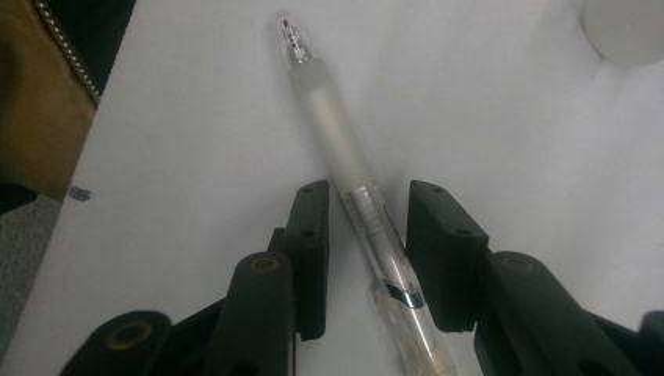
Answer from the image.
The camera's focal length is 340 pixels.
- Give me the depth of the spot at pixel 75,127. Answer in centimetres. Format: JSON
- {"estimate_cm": 14.8}
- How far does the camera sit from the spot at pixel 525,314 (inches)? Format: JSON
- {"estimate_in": 2.1}
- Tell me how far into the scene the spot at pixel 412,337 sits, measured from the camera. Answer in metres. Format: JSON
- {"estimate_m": 0.116}
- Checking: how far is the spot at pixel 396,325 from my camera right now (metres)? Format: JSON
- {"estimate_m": 0.117}
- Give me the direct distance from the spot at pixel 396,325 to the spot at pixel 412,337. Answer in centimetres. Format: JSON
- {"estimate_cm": 0.7}
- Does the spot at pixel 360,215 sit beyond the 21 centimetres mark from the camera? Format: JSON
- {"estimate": false}
